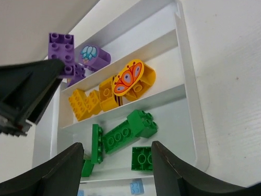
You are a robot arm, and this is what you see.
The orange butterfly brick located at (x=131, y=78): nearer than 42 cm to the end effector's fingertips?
yes
